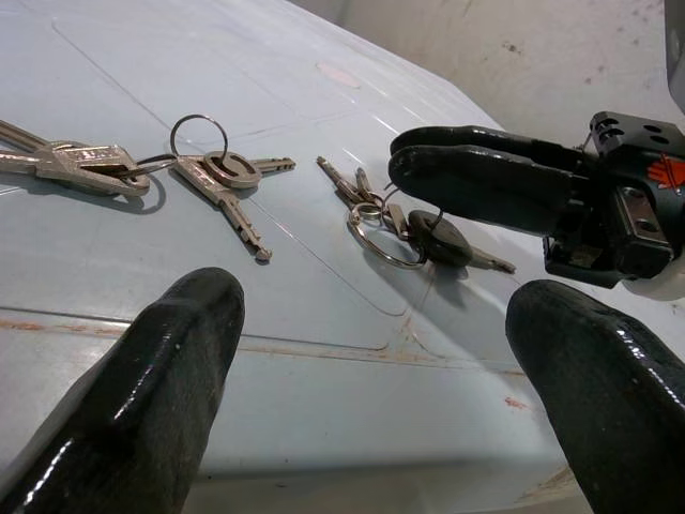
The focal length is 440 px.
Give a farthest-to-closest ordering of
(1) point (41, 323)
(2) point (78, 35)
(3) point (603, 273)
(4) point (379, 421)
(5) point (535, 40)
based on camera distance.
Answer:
1. (5) point (535, 40)
2. (2) point (78, 35)
3. (3) point (603, 273)
4. (4) point (379, 421)
5. (1) point (41, 323)

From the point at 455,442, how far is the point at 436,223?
0.117m

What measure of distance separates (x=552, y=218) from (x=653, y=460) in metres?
0.112

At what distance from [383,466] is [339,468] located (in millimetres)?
13

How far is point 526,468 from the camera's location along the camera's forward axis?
137mm

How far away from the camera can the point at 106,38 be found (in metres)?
0.224

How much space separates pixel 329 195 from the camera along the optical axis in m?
0.204

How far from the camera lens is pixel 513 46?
2.920ft

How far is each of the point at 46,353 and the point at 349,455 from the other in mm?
70

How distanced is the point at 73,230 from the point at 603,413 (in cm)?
12.8

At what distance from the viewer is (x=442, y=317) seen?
6.70 inches

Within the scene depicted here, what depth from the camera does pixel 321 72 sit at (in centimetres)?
39.8

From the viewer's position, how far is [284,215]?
0.171 meters

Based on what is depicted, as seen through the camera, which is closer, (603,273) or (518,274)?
(603,273)

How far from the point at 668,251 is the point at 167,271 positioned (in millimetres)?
145

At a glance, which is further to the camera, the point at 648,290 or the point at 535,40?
the point at 535,40

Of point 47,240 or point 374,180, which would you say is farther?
point 374,180

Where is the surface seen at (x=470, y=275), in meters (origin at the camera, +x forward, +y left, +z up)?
(0.211, -0.059, -0.008)

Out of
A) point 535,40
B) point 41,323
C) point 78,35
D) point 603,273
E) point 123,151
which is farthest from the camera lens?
point 535,40

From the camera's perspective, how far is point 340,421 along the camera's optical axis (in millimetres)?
109

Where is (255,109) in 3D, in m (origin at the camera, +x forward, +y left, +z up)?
(0.243, 0.052, 0.084)

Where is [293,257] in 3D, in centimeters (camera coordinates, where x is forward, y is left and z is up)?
(15.3, 1.9, 0.0)

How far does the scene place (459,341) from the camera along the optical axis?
0.539ft
